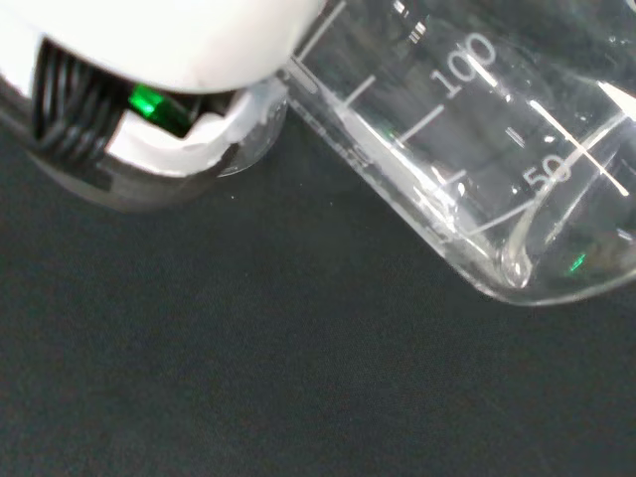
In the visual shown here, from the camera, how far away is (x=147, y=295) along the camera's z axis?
0.735 ft

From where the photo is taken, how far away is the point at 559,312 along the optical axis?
24.6 centimetres

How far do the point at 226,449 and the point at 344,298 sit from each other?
0.07 meters

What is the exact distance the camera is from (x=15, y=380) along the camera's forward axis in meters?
0.21

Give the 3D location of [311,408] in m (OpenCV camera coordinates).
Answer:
(-0.003, 0.062, 0.223)

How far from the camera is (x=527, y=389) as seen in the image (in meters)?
0.24

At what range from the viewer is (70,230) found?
0.23 meters

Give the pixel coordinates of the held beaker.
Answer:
[478, 160]

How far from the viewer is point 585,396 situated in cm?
23.9

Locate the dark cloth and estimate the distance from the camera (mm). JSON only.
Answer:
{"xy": [247, 359], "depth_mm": 224}

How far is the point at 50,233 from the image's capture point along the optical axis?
0.736 ft

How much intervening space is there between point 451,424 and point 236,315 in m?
0.09

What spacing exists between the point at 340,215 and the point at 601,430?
13.1 cm

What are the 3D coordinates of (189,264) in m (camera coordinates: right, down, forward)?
(-0.050, 0.010, 0.229)

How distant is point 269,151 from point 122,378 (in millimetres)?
102

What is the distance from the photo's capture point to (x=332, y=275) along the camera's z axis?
0.24 metres
